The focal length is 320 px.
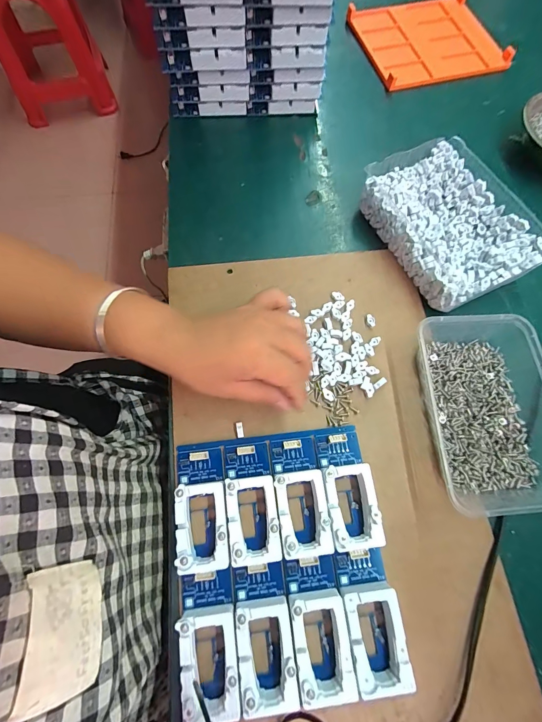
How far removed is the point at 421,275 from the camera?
1.098 feet

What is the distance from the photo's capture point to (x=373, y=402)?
1.011ft

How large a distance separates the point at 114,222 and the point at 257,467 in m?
1.560

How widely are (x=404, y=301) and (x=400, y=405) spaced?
113mm

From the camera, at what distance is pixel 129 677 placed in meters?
0.198

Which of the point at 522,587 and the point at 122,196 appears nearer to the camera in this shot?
the point at 522,587

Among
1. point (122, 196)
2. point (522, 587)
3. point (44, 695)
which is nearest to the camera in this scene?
point (44, 695)

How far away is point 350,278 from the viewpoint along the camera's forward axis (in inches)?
13.79

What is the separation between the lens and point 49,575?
0.162m

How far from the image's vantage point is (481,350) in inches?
12.62

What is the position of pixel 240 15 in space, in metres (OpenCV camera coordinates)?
(-0.032, -0.354, 0.329)

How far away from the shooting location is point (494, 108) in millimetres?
450

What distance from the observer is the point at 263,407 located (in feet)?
0.987

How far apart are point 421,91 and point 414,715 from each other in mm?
677

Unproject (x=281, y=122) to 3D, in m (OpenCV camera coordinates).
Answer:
(0.013, -0.318, 0.430)

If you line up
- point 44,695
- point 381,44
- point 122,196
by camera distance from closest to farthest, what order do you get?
point 44,695
point 381,44
point 122,196

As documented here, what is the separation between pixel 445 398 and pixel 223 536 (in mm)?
233

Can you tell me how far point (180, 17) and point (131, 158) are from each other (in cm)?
132.6

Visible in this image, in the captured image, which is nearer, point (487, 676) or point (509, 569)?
point (487, 676)

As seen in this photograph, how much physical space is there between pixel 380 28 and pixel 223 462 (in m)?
0.656

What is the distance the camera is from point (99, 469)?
0.738ft

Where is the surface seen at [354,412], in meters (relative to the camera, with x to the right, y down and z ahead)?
(0.077, 0.048, 0.305)

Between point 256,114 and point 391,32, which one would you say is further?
point 391,32
